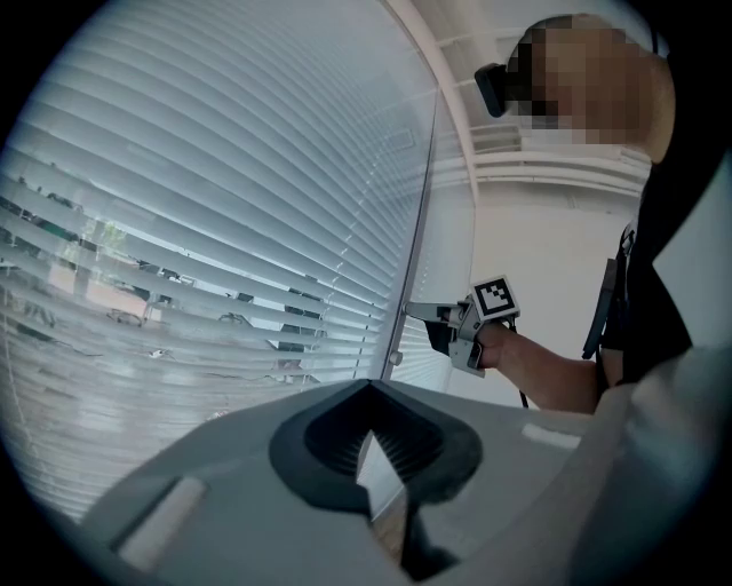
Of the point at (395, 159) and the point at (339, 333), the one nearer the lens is the point at (339, 333).
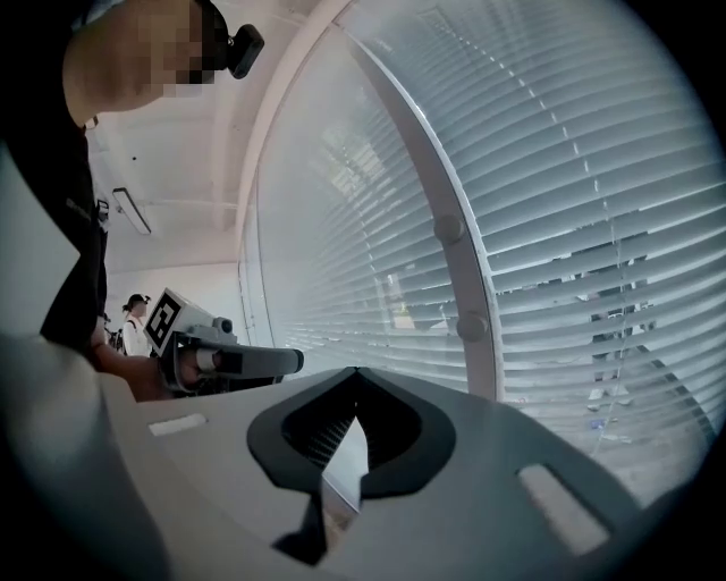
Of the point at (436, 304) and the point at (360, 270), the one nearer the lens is the point at (436, 304).
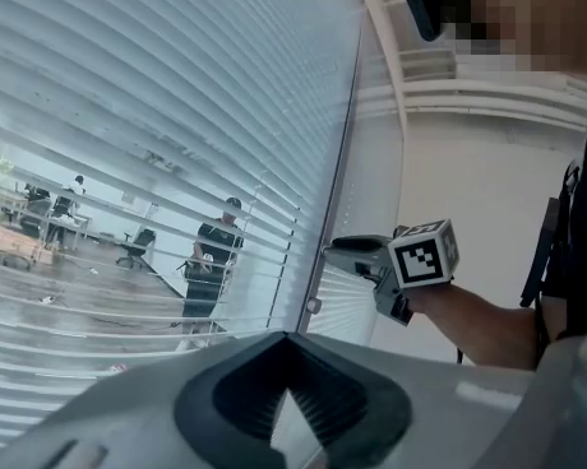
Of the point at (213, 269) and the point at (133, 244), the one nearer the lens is the point at (133, 244).
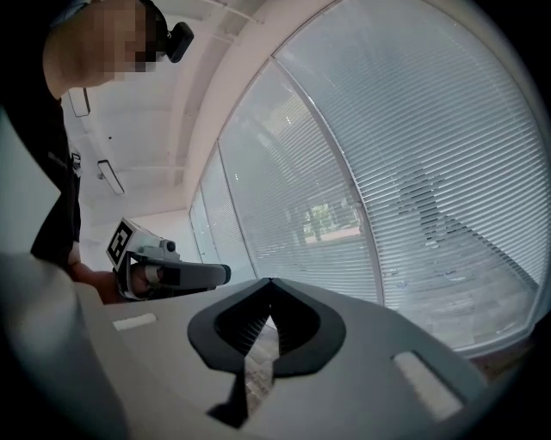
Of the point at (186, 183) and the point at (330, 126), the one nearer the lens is the point at (330, 126).
